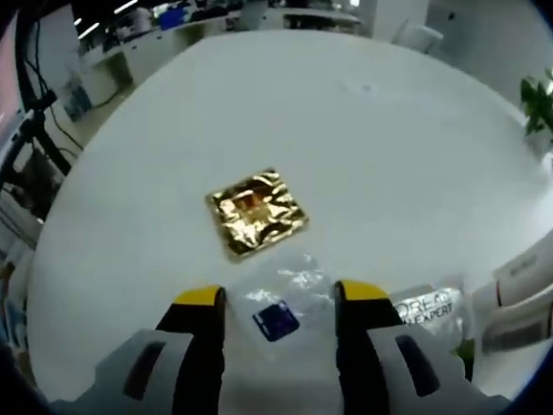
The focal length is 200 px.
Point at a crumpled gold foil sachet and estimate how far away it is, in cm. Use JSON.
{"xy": [255, 212], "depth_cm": 15.5}
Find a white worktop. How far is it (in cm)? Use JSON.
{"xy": [350, 134], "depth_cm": 20.9}
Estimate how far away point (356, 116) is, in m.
0.23
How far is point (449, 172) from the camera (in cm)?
17.5
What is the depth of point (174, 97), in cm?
29.0
